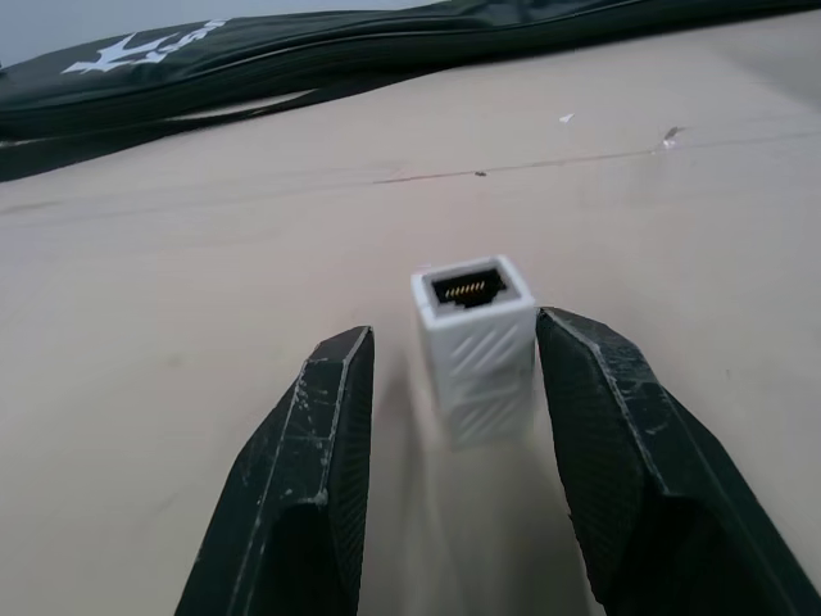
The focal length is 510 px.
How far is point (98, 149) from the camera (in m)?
0.313
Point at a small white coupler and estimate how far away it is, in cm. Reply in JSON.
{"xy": [473, 347], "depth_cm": 10.0}
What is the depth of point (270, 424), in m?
0.076
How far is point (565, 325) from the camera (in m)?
0.092
